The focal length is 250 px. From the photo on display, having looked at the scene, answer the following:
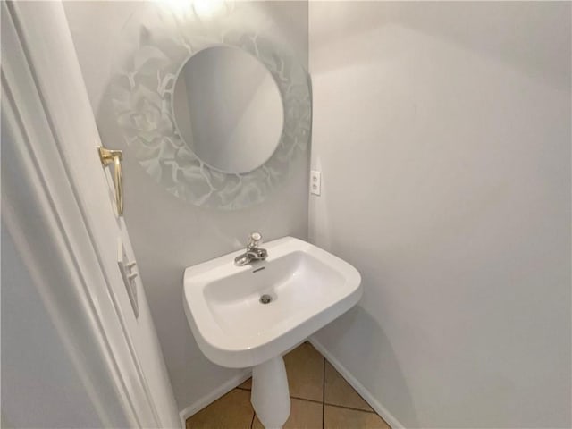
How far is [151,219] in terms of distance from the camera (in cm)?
88

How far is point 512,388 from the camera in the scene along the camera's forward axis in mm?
735

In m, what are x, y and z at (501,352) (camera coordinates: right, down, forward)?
(0.63, 0.40, 0.73)

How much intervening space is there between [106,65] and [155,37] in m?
0.16

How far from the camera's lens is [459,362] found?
2.78 feet

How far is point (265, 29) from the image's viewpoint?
0.94 m

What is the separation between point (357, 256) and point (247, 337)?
63 cm

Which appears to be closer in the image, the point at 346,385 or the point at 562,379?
the point at 562,379

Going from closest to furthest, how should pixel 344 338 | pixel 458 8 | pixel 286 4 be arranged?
pixel 458 8 → pixel 286 4 → pixel 344 338

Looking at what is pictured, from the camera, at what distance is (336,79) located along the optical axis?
99 cm

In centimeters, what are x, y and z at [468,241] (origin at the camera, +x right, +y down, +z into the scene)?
(54, 8, 74)

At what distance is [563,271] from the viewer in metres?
0.58

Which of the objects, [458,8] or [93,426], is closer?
[93,426]

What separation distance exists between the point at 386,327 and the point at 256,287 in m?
0.58

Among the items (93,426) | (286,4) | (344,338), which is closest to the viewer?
(93,426)

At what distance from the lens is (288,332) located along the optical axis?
2.32 ft

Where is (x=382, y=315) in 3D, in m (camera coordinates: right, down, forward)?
(0.42, 0.43, 1.08)

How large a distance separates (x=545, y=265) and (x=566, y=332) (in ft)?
0.56

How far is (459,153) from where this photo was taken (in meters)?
0.71

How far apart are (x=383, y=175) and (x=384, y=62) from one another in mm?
372

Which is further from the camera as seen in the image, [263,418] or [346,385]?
[346,385]

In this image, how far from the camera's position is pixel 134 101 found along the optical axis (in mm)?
761

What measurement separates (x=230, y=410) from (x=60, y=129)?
58.0 inches
